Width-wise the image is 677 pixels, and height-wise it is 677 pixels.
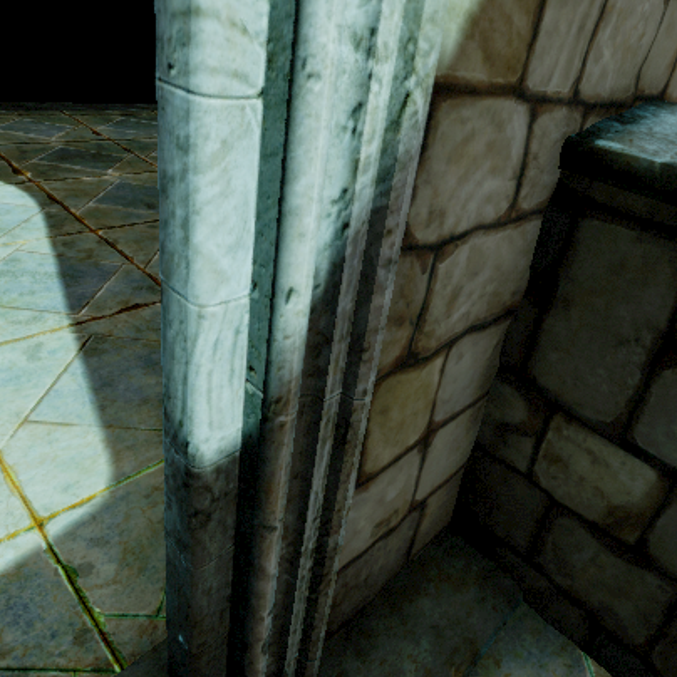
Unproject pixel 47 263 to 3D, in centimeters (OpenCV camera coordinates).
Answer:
(-190, -52, 374)

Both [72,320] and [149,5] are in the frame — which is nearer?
[72,320]

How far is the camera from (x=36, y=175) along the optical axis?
16.6 feet

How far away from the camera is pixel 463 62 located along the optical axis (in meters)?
0.91

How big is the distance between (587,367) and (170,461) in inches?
45.8

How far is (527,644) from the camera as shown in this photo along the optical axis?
1923 millimetres

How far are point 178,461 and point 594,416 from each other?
3.84 ft

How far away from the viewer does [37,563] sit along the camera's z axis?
2.02 meters

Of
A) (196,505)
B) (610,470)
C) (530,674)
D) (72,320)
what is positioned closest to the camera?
(196,505)

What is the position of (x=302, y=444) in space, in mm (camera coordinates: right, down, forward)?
(-69, 216, 1163)

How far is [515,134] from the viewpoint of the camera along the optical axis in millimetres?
1172

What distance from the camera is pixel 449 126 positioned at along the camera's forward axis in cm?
98

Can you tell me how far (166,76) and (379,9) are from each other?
0.33 m

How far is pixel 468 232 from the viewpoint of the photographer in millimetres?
1222

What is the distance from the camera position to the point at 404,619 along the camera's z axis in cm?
190

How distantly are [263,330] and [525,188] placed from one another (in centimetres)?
78

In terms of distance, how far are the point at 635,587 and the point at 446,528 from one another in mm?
729

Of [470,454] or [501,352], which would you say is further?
[470,454]

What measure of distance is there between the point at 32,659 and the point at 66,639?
0.29ft

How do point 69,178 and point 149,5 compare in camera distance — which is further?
point 149,5

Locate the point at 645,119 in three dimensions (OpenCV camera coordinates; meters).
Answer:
(0.94, -0.66, 1.48)

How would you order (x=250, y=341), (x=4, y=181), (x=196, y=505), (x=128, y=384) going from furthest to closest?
(x=4, y=181) > (x=128, y=384) > (x=196, y=505) > (x=250, y=341)

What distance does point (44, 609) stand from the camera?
1.90 metres
